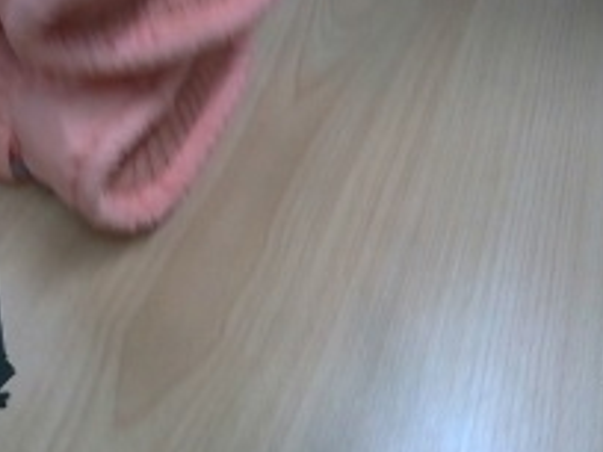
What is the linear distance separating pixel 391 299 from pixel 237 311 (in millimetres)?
44

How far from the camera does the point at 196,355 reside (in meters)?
0.162

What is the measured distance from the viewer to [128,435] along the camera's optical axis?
14.7 centimetres

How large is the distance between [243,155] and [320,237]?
0.125ft

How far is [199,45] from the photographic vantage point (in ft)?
0.492

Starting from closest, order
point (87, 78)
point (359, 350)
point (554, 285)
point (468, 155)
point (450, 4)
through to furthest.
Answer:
point (87, 78), point (359, 350), point (554, 285), point (468, 155), point (450, 4)

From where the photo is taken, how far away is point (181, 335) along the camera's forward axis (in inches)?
6.48

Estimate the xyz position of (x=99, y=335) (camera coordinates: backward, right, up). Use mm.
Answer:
(-160, -52, -28)

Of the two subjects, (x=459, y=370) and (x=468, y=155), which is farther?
(x=468, y=155)

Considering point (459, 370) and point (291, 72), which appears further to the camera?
point (291, 72)

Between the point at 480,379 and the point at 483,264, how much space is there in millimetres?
38

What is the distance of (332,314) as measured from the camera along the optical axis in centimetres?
17.7

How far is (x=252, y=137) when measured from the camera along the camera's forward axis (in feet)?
0.691

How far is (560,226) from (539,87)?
0.221 feet

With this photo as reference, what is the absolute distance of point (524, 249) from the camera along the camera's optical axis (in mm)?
204

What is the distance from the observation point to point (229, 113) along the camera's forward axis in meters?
0.210

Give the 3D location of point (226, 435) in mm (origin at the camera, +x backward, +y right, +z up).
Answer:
(-152, -18, -50)

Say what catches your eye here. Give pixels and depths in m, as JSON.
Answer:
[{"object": "pink cuff", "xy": [107, 33], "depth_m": 0.132}]
